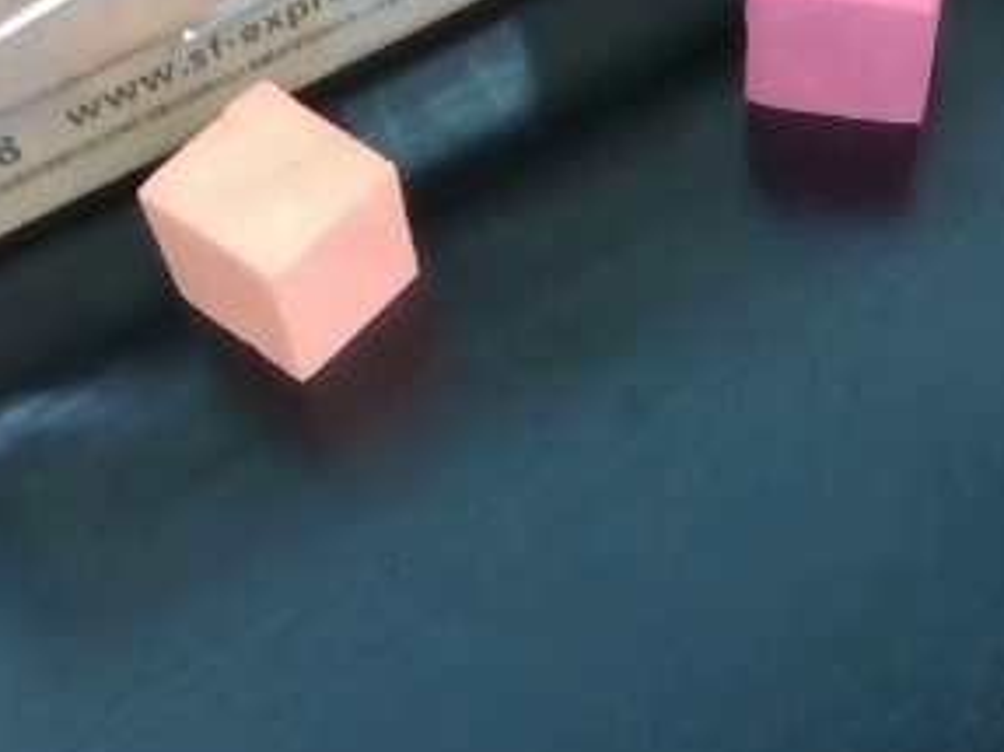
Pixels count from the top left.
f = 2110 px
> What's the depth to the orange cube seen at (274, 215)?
That's 41.1 cm.
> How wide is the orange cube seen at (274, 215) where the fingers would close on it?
Just about 5.0 cm.
